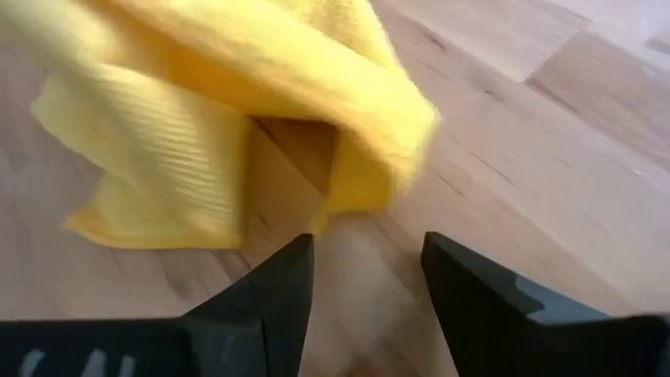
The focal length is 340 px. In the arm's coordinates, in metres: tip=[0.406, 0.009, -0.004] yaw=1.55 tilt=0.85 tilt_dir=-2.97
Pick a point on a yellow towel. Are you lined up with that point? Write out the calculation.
Yellow towel: pixel (230, 94)
Going straight down, the gripper lands at: (375, 252)
Offset right in the image: about -0.040 m
Offset up in the image: about 0.043 m
Image right, in the arm's axes = (cos(yaw), sin(yaw)) = (cos(1.55), sin(1.55)) = (0.021, 1.000)
Image up, in the arm's axes = (-sin(yaw), cos(yaw)) = (-1.000, 0.021)
Move = offset right * image right + offset up * image up = -0.040 * (0.021, 1.000) + 0.043 * (-1.000, 0.021) = (-0.044, -0.039) m
New position = tip + move = (0.406, 0.009) + (-0.044, -0.039) = (0.362, -0.030) m
Distance to move = sqrt((-0.044)^2 + (-0.039)^2) = 0.059 m
Lined up (within 0.02 m)? 0.059 >= 0.02, so no
